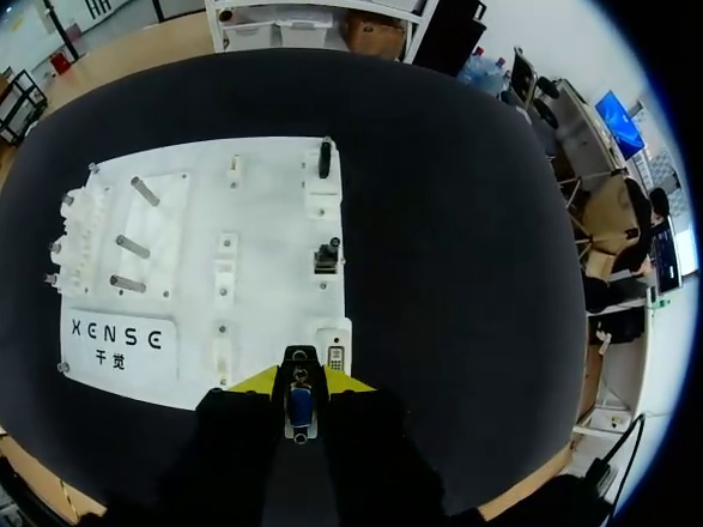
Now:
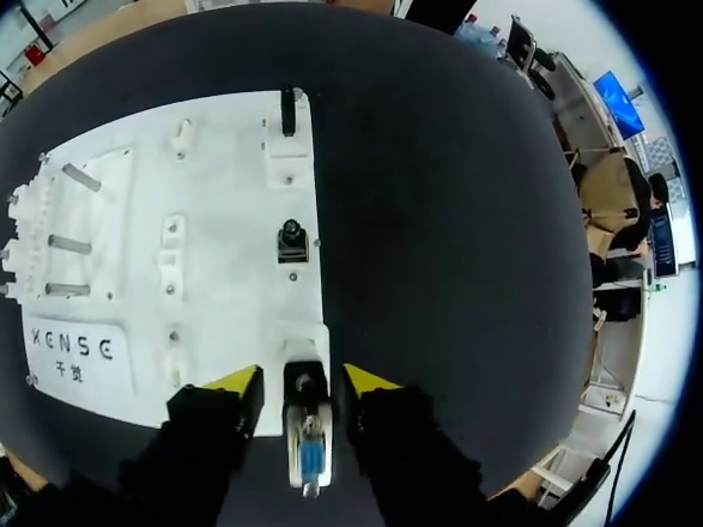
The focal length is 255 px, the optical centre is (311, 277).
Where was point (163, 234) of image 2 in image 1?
[218, 247]
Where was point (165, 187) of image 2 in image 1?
[220, 209]
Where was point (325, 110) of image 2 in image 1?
[352, 154]
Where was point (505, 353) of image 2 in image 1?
[500, 360]
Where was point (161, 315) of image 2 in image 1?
[212, 312]
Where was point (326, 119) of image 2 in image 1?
[350, 163]
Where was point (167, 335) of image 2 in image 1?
[216, 329]
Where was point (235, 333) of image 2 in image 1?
[275, 329]
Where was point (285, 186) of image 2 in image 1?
[319, 217]
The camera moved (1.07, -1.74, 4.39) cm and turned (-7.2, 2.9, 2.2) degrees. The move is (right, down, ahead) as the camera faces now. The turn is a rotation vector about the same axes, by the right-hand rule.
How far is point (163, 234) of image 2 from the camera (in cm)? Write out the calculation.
In image 1: (218, 247)
Lens distortion: too large to triangulate
Depth ≈ 14.6 cm
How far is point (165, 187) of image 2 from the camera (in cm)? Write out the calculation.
In image 1: (220, 209)
Lens distortion: too large to triangulate
Depth ≈ 15.0 cm
